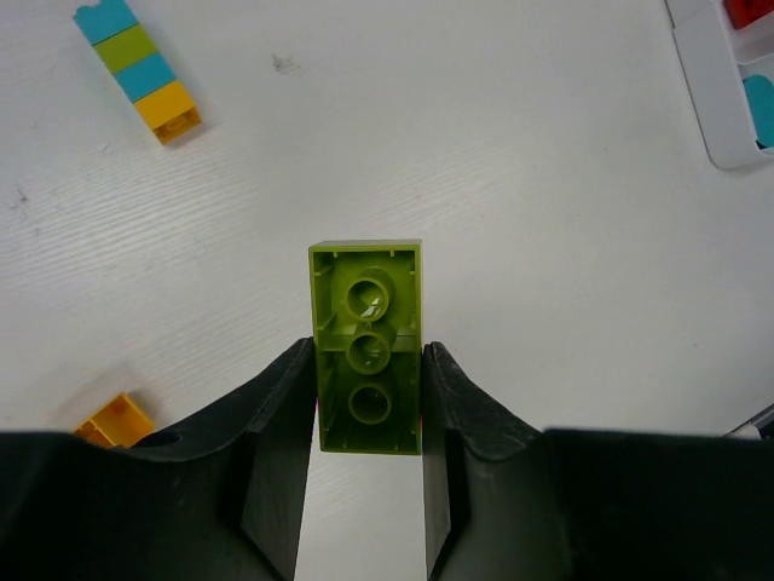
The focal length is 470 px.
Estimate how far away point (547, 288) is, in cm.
38.5
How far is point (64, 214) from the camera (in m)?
0.303
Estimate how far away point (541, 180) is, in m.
0.382
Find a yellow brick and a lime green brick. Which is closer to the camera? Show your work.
Yellow brick: pixel (167, 109), depth ≈ 28.8 cm
Lime green brick: pixel (367, 281), depth ≈ 13.8 cm
Depths: 13.8 < 28.8
Closer: lime green brick
